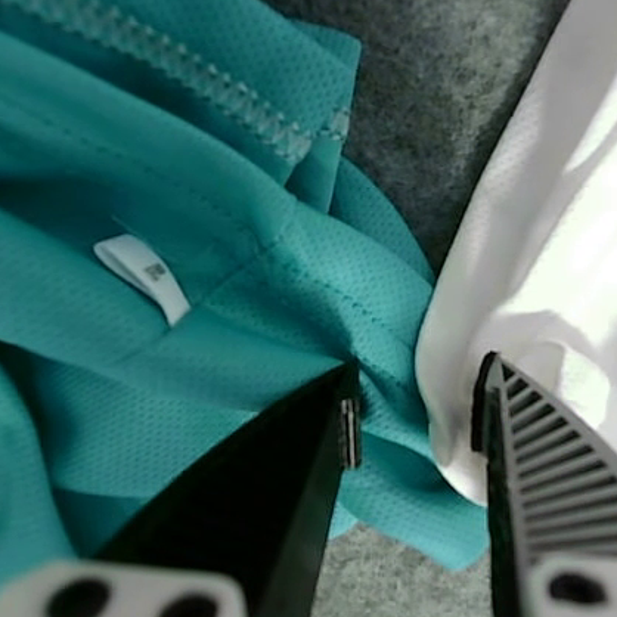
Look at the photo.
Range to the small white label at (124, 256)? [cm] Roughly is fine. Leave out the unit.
11
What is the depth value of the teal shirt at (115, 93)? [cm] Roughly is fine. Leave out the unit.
9
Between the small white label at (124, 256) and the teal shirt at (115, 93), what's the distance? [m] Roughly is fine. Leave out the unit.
0.03
